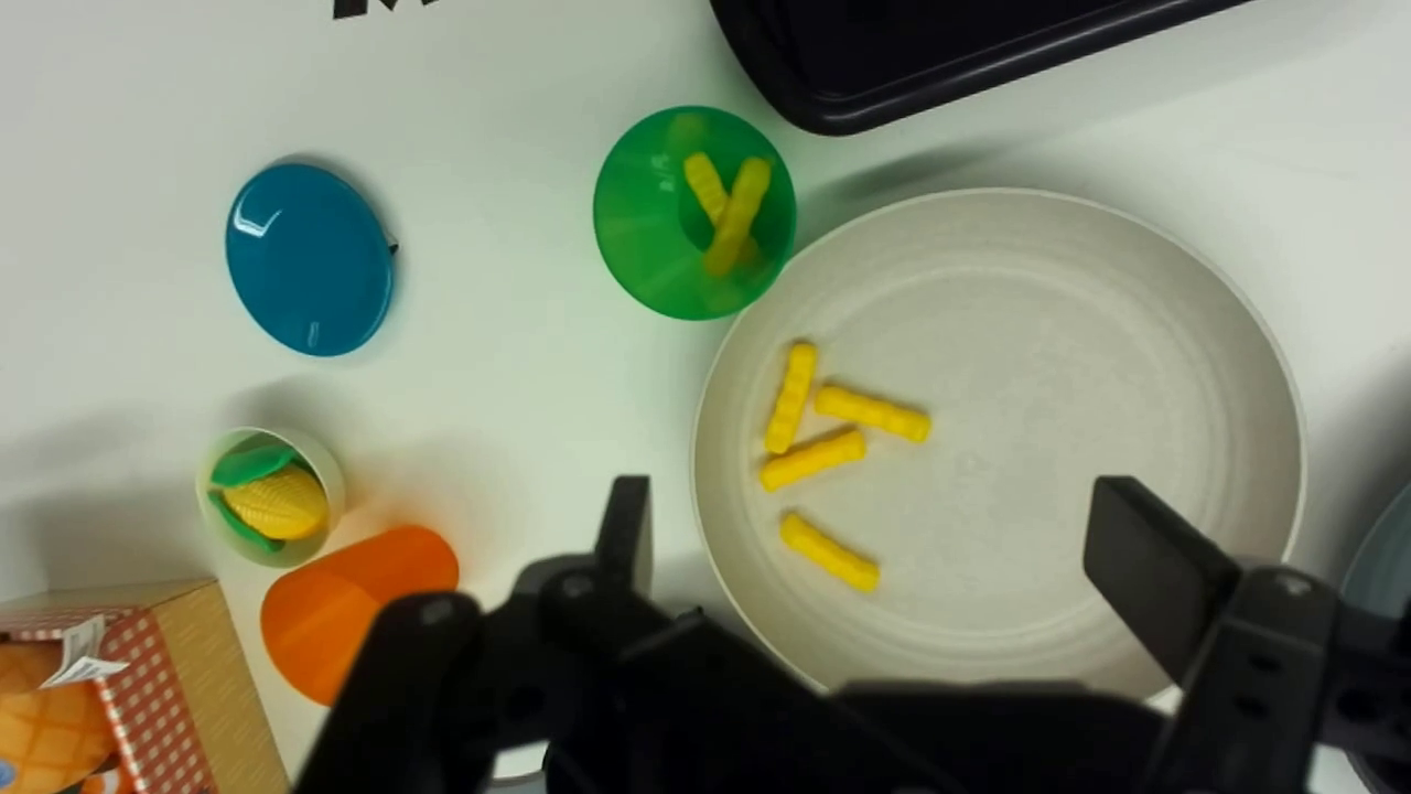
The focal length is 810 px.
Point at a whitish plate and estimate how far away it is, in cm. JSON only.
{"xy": [1191, 331], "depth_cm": 33.9}
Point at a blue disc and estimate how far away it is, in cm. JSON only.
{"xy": [312, 258], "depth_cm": 41.9}
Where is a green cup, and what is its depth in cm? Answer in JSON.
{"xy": [650, 258], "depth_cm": 34.3}
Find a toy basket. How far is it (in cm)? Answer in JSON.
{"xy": [186, 695], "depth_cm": 46.5}
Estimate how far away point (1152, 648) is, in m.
0.135
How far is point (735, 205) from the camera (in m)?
0.341
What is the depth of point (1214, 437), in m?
0.349
